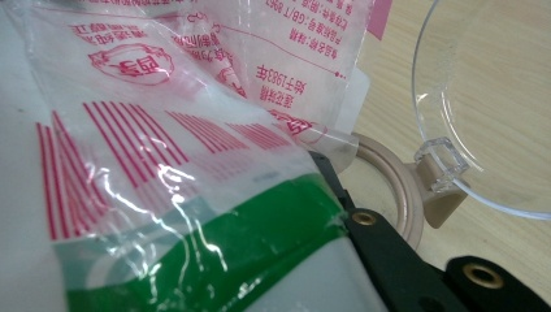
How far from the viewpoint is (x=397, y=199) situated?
128 millimetres

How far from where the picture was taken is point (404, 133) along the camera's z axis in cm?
24.9

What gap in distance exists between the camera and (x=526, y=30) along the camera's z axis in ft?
0.974

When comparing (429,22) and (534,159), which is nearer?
(429,22)

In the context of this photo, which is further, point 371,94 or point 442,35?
point 371,94

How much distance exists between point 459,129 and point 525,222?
0.281ft

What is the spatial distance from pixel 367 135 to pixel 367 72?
0.272ft

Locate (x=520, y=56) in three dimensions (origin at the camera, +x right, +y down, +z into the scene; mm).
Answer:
(244, -99, 279)

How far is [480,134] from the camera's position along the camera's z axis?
0.238m

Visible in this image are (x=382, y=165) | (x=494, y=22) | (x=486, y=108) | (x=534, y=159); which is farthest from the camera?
(x=494, y=22)

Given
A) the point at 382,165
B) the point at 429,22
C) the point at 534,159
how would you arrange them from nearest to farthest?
the point at 429,22 → the point at 382,165 → the point at 534,159

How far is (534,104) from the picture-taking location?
24.6 centimetres

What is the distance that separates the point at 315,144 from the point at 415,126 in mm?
157

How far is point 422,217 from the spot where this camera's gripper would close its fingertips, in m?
0.058

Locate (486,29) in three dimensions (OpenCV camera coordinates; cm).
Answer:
(23.2, -13.9, 30.7)

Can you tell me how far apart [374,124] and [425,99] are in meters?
0.143

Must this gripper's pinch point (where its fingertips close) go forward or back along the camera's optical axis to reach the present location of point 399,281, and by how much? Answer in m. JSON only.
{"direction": "back", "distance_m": 0.058}

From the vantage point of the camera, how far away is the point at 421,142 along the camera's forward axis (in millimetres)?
241

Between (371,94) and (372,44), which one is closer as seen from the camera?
(371,94)

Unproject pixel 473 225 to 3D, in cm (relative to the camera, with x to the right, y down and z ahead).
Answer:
(14.1, 5.0, 19.9)

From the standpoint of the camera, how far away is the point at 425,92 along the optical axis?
0.118 metres

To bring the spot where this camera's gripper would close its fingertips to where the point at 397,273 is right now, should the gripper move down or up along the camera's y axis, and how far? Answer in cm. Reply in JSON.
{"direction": "down", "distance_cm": 1.7}

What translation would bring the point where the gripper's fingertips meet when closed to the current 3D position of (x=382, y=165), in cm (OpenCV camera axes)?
(4.0, -0.2, 1.5)

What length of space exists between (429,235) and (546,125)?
14.6cm

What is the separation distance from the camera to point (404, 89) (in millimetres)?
276

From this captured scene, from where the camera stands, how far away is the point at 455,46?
0.355 ft

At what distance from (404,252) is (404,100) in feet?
0.781
